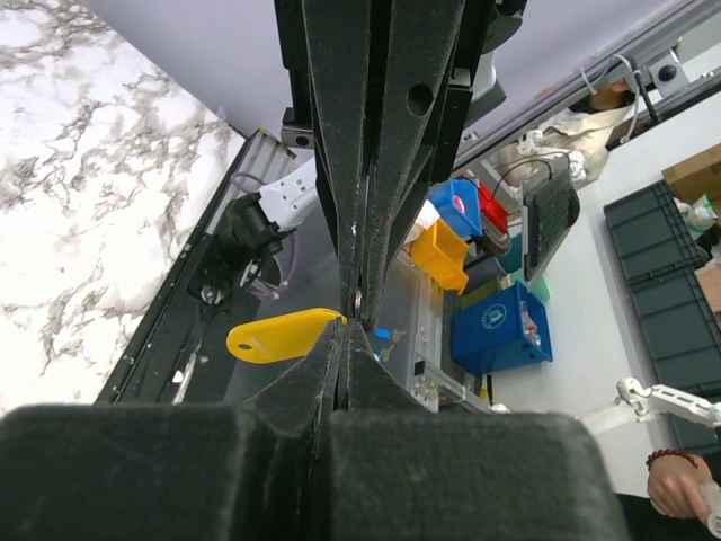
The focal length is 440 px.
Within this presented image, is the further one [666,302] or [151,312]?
[666,302]

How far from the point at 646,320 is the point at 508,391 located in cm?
82.9

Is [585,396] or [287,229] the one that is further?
[585,396]

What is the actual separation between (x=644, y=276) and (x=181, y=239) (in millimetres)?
2345

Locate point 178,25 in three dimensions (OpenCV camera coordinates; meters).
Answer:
(-0.315, -0.426, 0.743)

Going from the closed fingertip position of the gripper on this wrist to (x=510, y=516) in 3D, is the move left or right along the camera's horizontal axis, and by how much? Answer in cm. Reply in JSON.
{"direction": "right", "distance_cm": 1.6}

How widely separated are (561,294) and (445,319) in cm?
71.0

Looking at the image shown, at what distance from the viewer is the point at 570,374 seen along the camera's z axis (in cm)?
233.7

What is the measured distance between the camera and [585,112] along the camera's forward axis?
52.14 inches

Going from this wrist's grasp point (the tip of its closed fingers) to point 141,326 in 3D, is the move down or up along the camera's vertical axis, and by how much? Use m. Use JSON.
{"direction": "down", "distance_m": 0.047}

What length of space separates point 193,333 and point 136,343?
77mm

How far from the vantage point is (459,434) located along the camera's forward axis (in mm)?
33

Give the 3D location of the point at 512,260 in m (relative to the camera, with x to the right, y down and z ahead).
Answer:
(0.911, -0.092, 2.704)

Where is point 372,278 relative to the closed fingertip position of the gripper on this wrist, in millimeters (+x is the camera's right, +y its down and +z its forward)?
(9, -18, 3)

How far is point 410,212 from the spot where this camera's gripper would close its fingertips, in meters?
0.07

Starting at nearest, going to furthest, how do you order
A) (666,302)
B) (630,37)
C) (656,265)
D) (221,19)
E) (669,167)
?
(630,37) < (221,19) < (666,302) < (656,265) < (669,167)

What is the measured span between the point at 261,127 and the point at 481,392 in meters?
2.20

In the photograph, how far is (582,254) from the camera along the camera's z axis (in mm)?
2672

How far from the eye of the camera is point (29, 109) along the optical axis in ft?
1.87

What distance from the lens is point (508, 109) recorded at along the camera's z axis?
77.1 centimetres

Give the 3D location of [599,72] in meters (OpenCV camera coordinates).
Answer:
(0.363, -0.312, 0.670)

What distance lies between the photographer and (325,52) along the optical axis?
13.5cm

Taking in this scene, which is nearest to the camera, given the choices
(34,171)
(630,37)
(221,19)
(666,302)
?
(34,171)

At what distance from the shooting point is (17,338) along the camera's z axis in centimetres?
46.8

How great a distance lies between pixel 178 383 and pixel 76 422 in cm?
59.8

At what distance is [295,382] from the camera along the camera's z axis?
0.302 ft

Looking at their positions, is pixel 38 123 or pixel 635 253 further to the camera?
pixel 635 253
